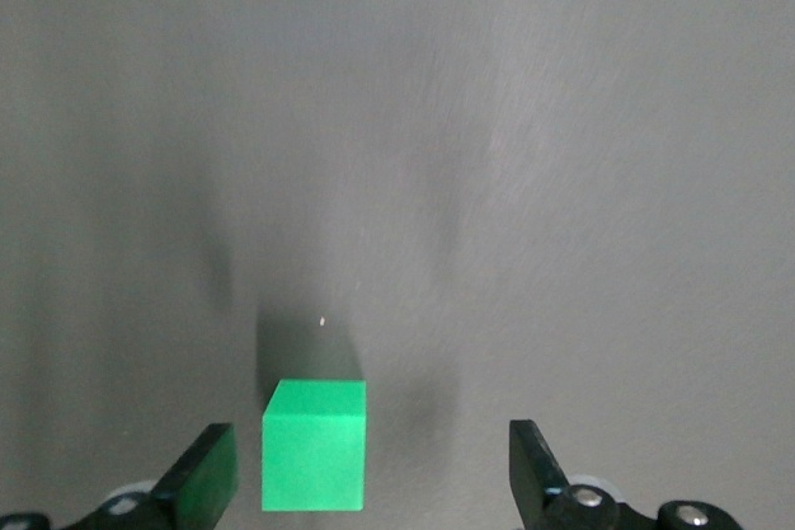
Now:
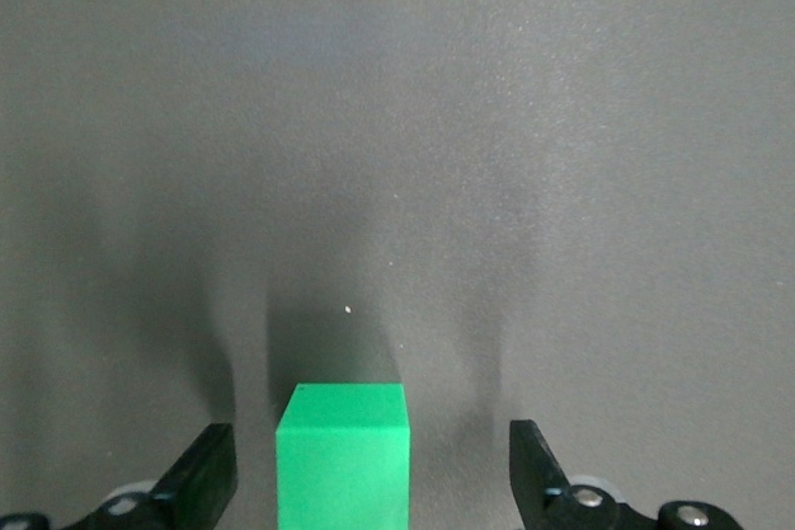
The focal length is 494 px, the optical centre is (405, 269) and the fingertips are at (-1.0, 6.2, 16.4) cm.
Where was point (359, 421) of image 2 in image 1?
[329, 411]
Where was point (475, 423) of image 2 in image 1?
[425, 414]
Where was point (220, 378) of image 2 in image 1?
[216, 375]
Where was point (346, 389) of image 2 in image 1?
[319, 385]
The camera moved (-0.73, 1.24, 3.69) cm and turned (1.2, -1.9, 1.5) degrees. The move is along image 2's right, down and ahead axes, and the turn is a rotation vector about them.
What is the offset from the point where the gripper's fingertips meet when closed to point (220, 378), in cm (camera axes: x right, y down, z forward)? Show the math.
In image 1: (216, 375)
Lens distortion: small
With the camera's turn undone = (216, 375) rotated by (-1.2, 1.9, -1.5) degrees = (237, 389)
Shift in x = 237 - 220 = 17 px
Pixels from centre = 237 - 405 = -168 px
Depth = (focal length · move right - pixels from centre · move ahead) / shift = (494 · (-0.73) - (-168) · 3.69) / 17 = (-360.62 - (-619.92)) / 17 = 259.3 / 17 = 15.3 cm
Right of the camera = (x - centre x) · depth / focal length = (220 - 405) · 15.3 / 494 = -5.7 cm
Down from the camera = (y - centre y) · depth / focal length = (378 - 269) · 15.3 / 494 = 3.4 cm
From the fingertips = (right, down, depth) - fingertips = (-5.7, 3.4, 15.3) - (-1.0, 6.2, 16.4) = (-4.7, -2.8, -1.1) cm
If I closed now, would that point be between the fingertips? no
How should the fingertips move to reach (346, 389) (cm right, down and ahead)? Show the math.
In image 1: (319, 385)
Lens distortion: small
With the camera's turn undone = (319, 385) rotated by (-1.2, 1.9, -1.5) degrees = (339, 397)
Shift in y = 397 - 389 = 8 px, too small to triangulate
Depth ≈ 15.5 cm
Right of the camera = (x - centre x) · depth / focal length = (346 - 405) · 15.5 / 494 = -1.9 cm
Down from the camera = (y - centre y) · depth / focal length = (389 - 269) · 15.5 / 494 = 3.8 cm
From the fingertips = (right, down, depth) - fingertips = (-1.9, 3.8, 15.5) - (-1.0, 6.2, 16.4) = (-0.9, -2.4, -0.9) cm
If I closed now, would that point be between the fingertips? no
